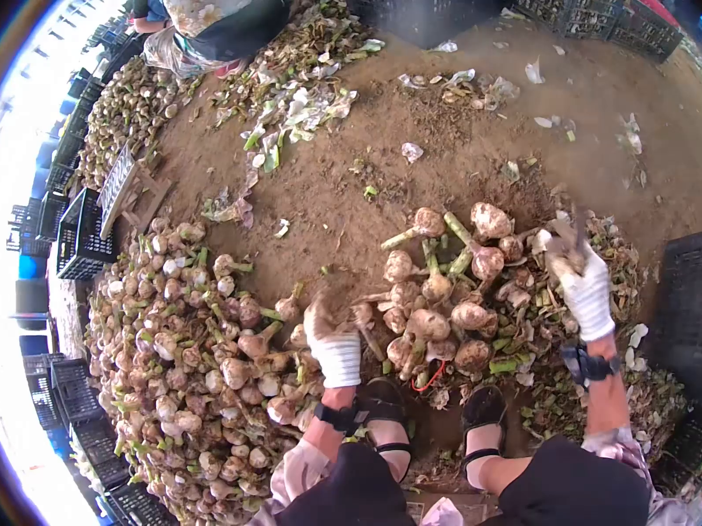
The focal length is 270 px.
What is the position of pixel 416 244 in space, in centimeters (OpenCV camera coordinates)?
(11.5, -3.4, 46.8)

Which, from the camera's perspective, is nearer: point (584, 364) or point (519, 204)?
point (584, 364)

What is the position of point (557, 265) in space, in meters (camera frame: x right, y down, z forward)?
(0.251, 0.001, 0.258)

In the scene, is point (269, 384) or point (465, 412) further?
point (269, 384)

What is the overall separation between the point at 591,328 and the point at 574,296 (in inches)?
1.91

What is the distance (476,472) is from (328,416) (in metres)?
0.290

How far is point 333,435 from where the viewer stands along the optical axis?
29.7cm

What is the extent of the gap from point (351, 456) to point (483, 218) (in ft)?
1.247

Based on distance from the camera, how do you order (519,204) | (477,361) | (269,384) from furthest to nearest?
(269,384)
(519,204)
(477,361)

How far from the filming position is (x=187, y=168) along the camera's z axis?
0.683m

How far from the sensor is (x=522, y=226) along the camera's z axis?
0.415m

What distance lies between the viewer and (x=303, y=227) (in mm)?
549

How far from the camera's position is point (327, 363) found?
0.339m

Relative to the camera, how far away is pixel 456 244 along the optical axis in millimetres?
450

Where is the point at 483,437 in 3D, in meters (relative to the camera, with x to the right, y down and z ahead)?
(0.229, 0.313, 0.362)

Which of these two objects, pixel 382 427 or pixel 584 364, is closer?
pixel 584 364

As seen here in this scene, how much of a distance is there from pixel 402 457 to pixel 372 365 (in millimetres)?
183

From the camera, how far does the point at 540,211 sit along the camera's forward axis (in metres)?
0.397

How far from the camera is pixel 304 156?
0.556 metres

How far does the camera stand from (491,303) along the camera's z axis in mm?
412

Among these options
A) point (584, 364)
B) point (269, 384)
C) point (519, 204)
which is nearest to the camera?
point (584, 364)

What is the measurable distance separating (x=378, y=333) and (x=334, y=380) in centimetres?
17.8

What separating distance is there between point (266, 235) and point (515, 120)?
1.909 feet
